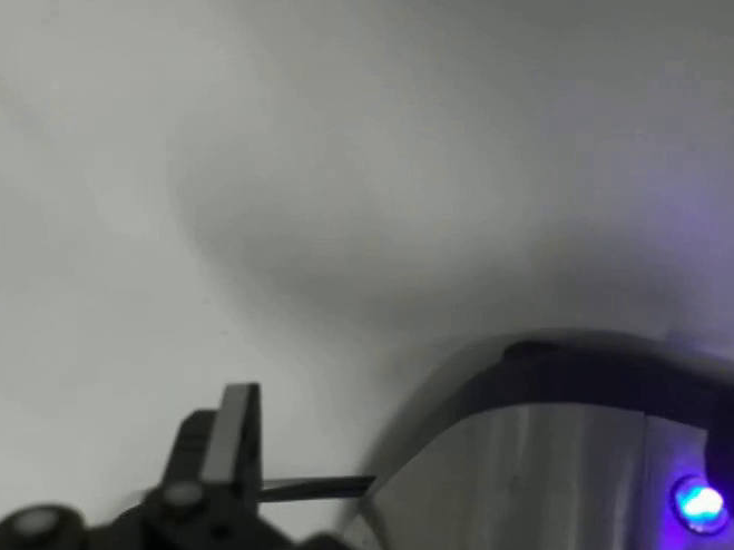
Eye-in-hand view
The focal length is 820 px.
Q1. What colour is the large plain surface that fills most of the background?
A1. The background surface is white or pale grey.

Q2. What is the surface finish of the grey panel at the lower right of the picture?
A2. Shiny metallic with soft vertical streaks

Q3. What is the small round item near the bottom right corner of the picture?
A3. It is an illuminated button or indicator light.

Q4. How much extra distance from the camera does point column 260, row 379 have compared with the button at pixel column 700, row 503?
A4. 78 mm

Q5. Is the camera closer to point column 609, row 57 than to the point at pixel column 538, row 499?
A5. yes

